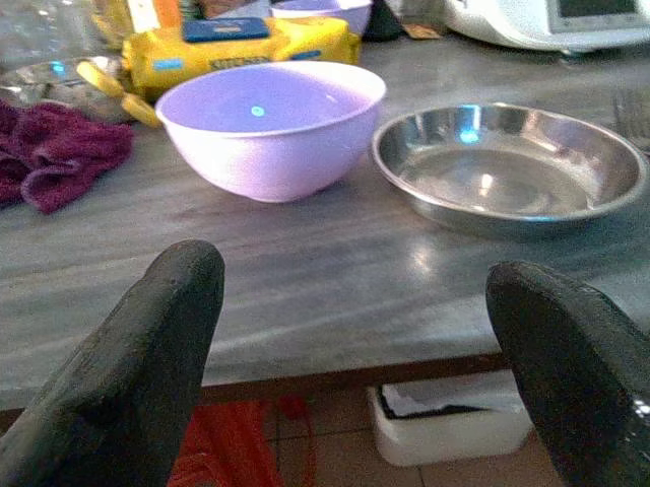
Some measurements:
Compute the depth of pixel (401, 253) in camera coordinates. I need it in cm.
22.9 centimetres.

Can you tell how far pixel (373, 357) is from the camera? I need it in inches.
It's about 7.4 inches away.

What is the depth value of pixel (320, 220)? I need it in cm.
Depth: 25.7 centimetres.

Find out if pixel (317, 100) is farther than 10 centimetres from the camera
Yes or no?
yes

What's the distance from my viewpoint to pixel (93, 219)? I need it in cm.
Close to 27.5 centimetres.

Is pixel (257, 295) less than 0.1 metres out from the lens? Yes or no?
no

